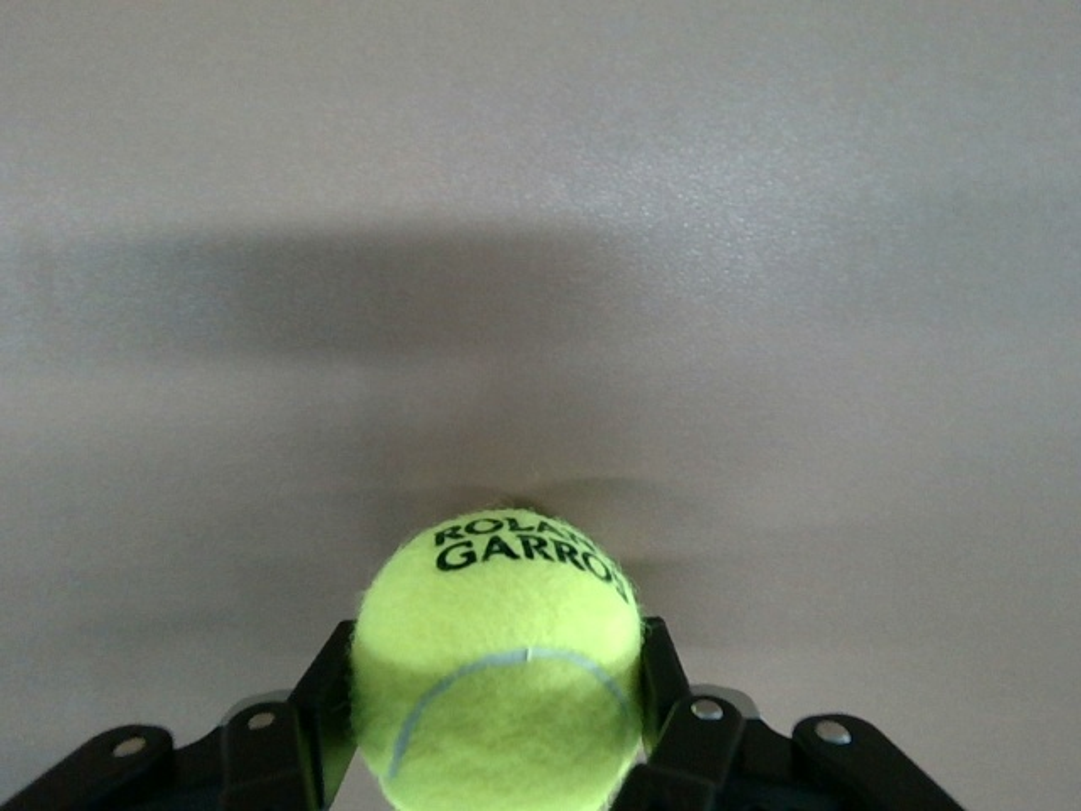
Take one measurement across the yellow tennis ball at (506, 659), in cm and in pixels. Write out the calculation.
Physical size ≈ 5.8 cm
Edge pixels: (352, 659), (637, 659)
Size in pixels = 637 − 352 = 285 px
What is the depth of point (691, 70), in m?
0.148
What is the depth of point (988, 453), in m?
0.168
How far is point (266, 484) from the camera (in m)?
0.170
